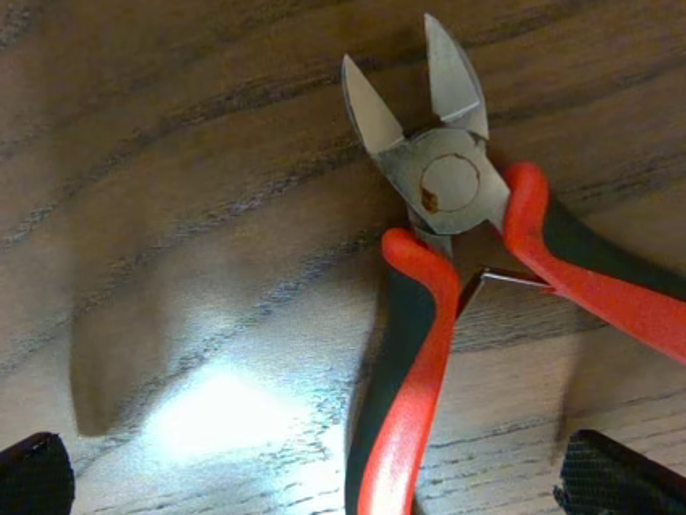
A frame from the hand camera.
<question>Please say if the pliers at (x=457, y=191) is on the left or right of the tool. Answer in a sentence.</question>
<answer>To grasp the pliers at (x=457, y=191), the jaws have to slide right.</answer>
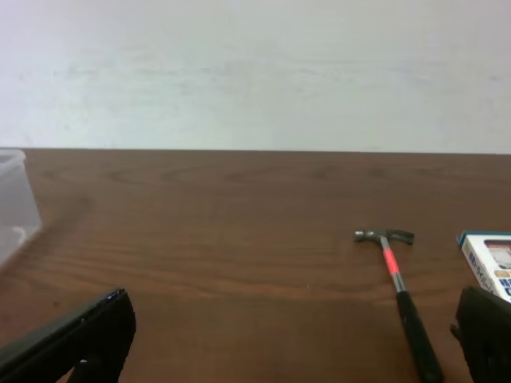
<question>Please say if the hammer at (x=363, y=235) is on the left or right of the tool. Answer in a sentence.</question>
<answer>To grasp the hammer at (x=363, y=235), the jaws have to slide right.</answer>
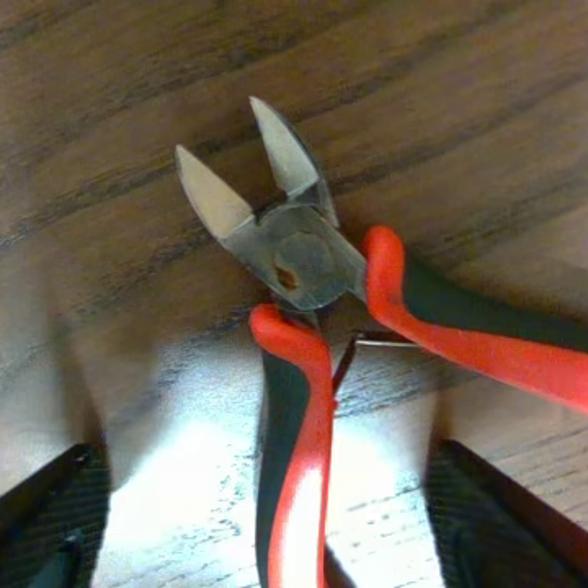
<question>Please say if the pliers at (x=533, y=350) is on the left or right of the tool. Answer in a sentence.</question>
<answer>To grasp the pliers at (x=533, y=350), the jaws have to slide right.</answer>
